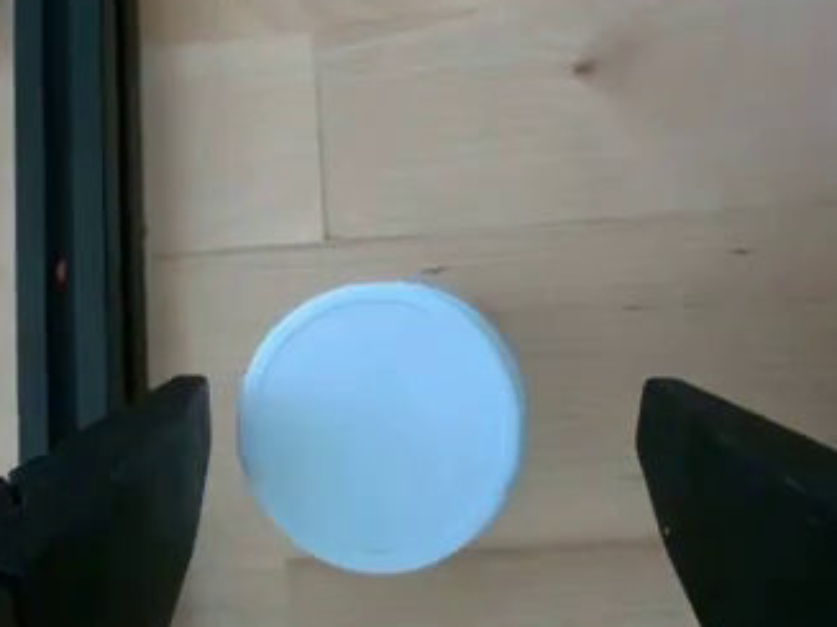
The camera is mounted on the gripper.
### Would you mind estimating how wide the white pill bottle near (382, 423) is?
1.4 inches

### How far away does the black frame rail near (72, 159) sit from the point where this was shot?
6.4 inches

### How far away from the viewer does the white pill bottle near (382, 423) sit?
3.9 inches

